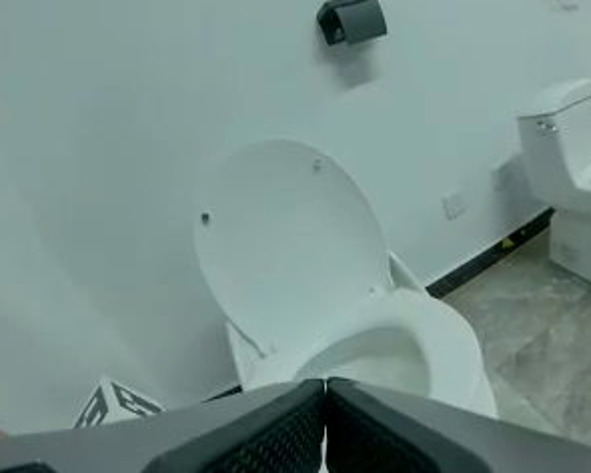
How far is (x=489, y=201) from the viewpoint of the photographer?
100.4 cm

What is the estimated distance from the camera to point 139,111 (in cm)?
77.8

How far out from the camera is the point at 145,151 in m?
0.814

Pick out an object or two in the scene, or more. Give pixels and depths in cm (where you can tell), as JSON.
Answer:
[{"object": "lid", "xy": [291, 239], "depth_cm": 62.1}, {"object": "seat ring", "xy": [429, 351]}]

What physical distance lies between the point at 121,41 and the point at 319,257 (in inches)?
31.91

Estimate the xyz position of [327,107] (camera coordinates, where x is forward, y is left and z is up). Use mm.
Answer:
(837, -90, 381)

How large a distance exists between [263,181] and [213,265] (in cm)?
19.8

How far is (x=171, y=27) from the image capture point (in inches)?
28.14

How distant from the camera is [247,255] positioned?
61.7cm

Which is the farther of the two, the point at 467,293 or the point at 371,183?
the point at 467,293

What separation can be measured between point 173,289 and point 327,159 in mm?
675

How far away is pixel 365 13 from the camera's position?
675mm

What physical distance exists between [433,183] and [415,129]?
19.8cm

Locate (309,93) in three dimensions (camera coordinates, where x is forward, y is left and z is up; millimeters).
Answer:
(819, -35, 415)

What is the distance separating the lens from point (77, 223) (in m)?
0.848

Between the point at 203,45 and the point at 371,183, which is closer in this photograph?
the point at 203,45

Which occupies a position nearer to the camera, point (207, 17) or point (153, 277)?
point (207, 17)

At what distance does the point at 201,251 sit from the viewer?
603mm
